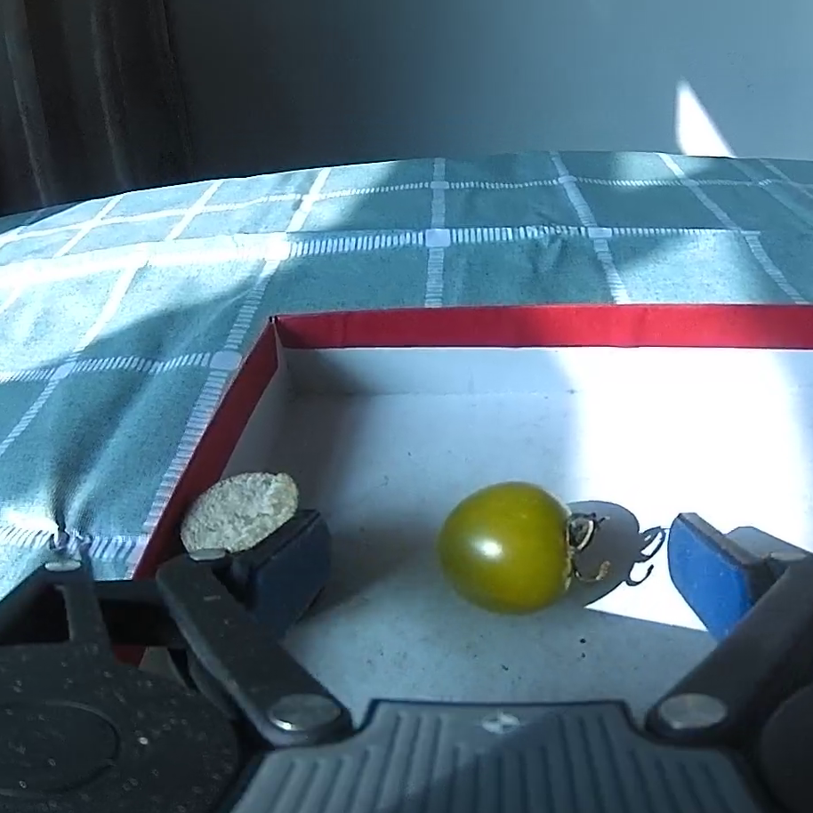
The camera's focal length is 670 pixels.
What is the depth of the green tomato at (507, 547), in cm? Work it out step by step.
Physical size ≈ 3.2 cm
Opposite edges: (438, 547), (569, 547)
Size in the image = 569 - 438 = 131 px
Distance from the camera = focal length · physical size / size in the image = 670 · 3.2 / 131 = 16.4 cm
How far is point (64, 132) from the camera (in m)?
0.84
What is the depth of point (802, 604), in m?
0.08
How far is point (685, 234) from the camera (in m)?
0.36
